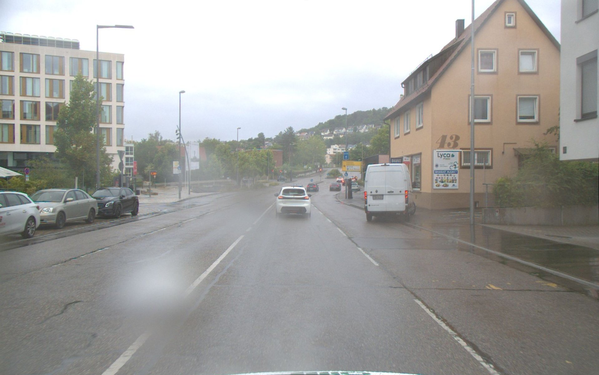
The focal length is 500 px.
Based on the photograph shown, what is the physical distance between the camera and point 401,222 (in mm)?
21365

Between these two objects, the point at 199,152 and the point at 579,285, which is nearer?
the point at 579,285

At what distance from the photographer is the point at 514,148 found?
99.6ft

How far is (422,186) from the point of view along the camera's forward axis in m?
32.4

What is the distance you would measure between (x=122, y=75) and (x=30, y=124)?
15.2m

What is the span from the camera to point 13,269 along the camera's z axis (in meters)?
9.43

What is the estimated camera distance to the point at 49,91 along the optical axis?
242ft

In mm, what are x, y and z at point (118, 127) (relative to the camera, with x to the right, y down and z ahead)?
(-28783, -8367, 78071)

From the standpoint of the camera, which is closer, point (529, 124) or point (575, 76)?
point (575, 76)

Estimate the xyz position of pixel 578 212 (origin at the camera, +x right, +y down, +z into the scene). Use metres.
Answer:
(12.90, 1.28, 23.69)

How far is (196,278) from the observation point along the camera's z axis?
8.30 m

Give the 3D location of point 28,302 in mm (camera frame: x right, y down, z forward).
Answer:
(-3700, 1511, 6751)

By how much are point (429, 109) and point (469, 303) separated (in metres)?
25.6

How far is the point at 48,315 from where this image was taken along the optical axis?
6.03 m

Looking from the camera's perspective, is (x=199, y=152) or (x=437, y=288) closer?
(x=437, y=288)

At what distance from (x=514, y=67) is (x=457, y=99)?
13.0 ft

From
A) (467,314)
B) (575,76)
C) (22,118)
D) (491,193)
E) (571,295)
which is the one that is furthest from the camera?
(22,118)

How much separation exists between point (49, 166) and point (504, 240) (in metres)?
56.9

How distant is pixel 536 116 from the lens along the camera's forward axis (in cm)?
3048

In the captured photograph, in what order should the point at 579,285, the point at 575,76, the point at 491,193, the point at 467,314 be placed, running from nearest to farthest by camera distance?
the point at 467,314 < the point at 579,285 < the point at 575,76 < the point at 491,193

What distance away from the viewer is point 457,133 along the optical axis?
30.3 m

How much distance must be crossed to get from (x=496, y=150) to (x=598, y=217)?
7.51 metres

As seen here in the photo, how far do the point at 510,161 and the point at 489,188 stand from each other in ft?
6.75
